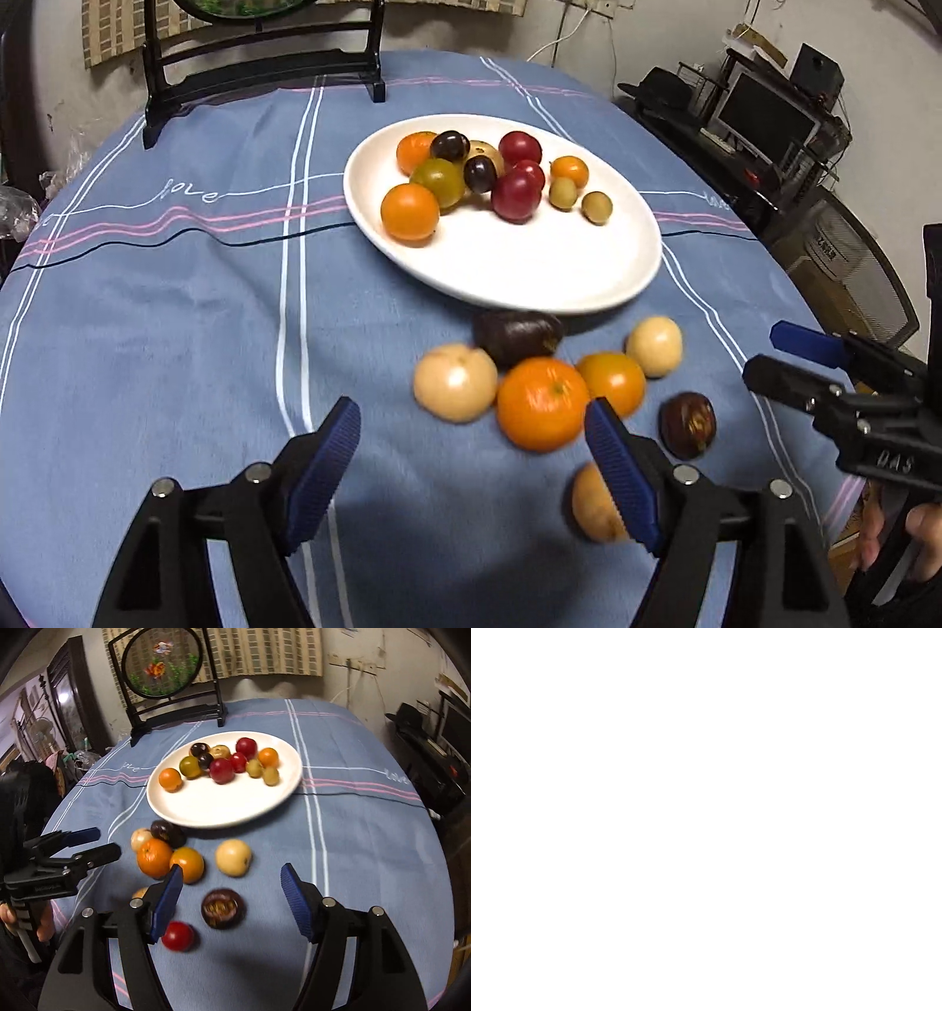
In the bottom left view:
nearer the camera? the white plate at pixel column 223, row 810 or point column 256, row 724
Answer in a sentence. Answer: Between the white plate at pixel column 223, row 810 and point column 256, row 724, the lens is nearest to the white plate at pixel column 223, row 810.
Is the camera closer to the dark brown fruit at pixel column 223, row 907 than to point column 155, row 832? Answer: Yes
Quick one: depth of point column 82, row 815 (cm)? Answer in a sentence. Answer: The camera sees point column 82, row 815 at a depth of 32.5 cm.
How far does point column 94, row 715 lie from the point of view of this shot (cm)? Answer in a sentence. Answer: The range from the camera to point column 94, row 715 is 105.6 cm.
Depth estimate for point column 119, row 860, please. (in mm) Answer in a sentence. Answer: Seen from the camera, point column 119, row 860 lies at a depth of 224 mm.
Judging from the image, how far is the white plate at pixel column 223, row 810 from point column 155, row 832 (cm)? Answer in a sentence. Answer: The straight-line distance between the white plate at pixel column 223, row 810 and point column 155, row 832 is 9.8 cm.
